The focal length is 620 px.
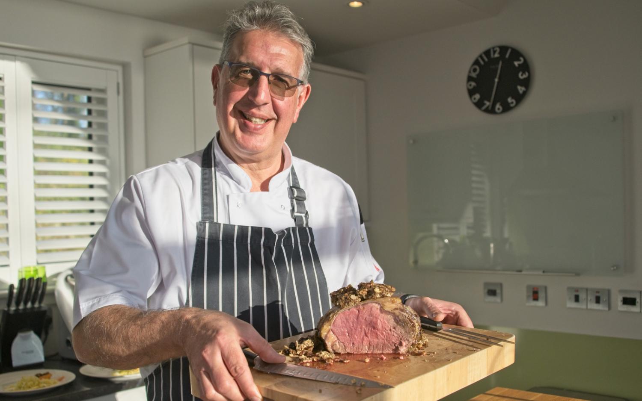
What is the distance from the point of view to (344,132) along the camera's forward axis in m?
3.93

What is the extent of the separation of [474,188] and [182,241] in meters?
2.36

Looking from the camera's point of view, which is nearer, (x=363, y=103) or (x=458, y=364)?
(x=458, y=364)

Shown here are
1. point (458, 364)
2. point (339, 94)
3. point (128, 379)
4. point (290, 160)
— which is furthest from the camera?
point (339, 94)

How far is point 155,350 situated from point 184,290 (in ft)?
0.89

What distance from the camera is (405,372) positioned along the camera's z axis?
3.74 feet

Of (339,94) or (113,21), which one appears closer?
(113,21)

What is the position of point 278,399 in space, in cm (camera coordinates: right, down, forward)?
(-7, 33, 104)

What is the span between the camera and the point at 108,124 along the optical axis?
10.6 ft

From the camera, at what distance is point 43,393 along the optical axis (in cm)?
237

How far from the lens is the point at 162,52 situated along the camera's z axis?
319 cm

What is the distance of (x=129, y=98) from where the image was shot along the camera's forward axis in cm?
328

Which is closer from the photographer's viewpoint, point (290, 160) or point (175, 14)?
point (290, 160)

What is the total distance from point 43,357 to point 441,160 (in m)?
2.34

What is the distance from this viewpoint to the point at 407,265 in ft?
12.6

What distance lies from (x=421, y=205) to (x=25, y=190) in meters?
2.16

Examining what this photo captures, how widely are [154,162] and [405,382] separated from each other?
2.49 metres

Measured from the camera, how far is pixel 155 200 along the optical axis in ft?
4.68

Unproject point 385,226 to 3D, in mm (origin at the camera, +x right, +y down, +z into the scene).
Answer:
(412, 168, 3955)

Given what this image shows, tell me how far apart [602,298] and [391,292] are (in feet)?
6.77

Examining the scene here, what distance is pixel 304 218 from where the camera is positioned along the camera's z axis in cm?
167

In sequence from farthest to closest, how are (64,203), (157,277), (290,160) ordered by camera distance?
(64,203) > (290,160) > (157,277)

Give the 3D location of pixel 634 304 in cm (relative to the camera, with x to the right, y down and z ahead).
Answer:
(150, 50, 295)
